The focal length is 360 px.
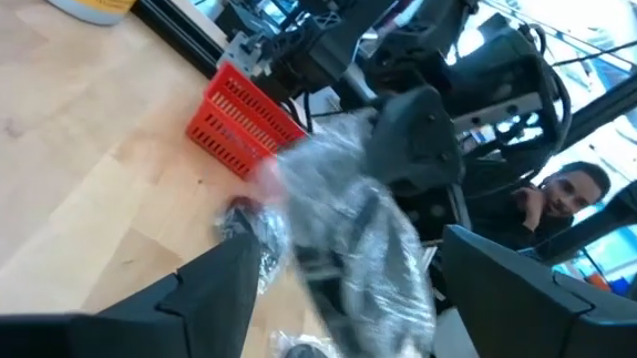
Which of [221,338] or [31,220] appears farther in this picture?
[31,220]

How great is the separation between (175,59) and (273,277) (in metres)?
0.305

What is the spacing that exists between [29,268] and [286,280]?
0.729ft

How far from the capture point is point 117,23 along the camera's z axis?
41.0 cm

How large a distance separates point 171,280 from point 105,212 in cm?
23.4

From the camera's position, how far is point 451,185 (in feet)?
0.758

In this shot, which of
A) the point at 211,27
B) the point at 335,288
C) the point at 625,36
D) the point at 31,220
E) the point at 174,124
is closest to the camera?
the point at 335,288

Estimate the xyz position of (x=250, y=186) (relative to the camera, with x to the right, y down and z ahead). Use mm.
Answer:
(-79, 9, 419)

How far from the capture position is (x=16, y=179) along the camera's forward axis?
0.230m

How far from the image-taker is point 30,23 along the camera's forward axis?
31.3 cm

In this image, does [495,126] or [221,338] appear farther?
[495,126]

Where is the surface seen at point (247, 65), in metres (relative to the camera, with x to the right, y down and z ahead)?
(-0.108, -0.171, 0.542)

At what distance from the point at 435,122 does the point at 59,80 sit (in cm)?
30.9

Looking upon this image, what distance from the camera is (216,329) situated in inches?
2.87

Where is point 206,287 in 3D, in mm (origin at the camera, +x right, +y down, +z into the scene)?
(-22, 21, 69)

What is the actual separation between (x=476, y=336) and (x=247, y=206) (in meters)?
0.321

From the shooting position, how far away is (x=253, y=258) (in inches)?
3.78

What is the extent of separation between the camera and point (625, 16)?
2966 mm

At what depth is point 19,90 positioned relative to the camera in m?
0.268

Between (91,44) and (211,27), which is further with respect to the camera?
(211,27)

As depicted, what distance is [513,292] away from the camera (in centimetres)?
7.4

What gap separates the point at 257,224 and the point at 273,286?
6.6 centimetres

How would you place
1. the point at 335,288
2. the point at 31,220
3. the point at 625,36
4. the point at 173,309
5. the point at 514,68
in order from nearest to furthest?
the point at 173,309 → the point at 335,288 → the point at 514,68 → the point at 31,220 → the point at 625,36
